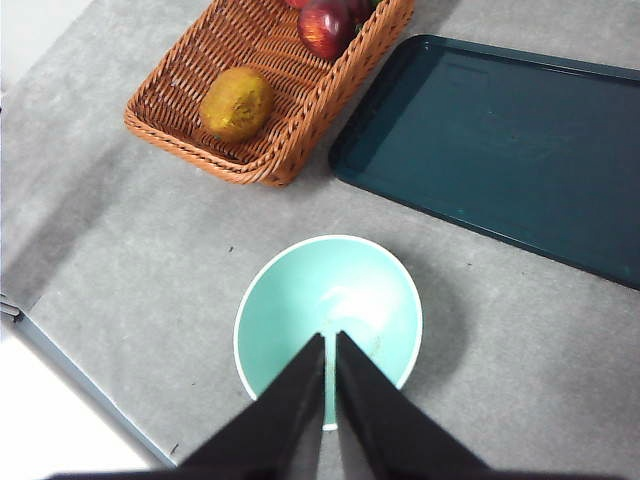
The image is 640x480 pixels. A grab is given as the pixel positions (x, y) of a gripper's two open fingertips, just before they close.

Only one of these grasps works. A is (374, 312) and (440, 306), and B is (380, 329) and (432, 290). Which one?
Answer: A

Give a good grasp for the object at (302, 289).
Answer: [[287, 242], [331, 318]]

